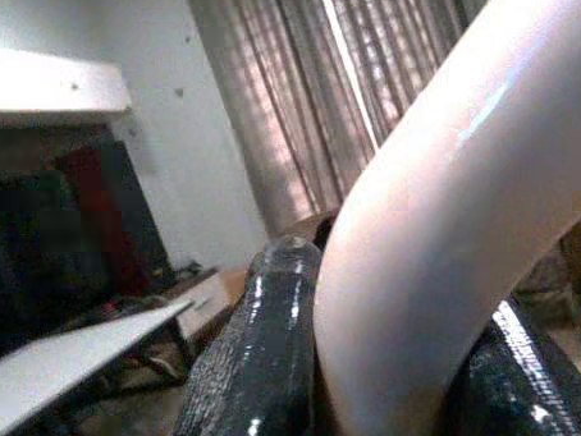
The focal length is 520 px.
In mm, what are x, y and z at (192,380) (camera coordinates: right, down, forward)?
(-12, 19, 62)

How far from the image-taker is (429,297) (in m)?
0.057

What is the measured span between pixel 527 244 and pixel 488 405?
0.019m

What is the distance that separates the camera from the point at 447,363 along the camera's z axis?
60 millimetres

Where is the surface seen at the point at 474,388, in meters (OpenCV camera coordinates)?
(0.022, 0.020, 0.060)

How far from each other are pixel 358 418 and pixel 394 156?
0.032 metres

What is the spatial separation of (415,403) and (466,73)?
0.130ft

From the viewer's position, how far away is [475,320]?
0.192ft

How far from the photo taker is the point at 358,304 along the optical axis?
0.060m

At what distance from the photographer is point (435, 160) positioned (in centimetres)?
5.6

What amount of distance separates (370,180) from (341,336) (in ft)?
0.063

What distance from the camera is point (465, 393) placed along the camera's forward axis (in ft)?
0.203

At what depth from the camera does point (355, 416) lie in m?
0.063

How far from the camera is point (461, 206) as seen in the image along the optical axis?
55 millimetres

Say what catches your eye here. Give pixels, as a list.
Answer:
- curved pale handle (493, 179)
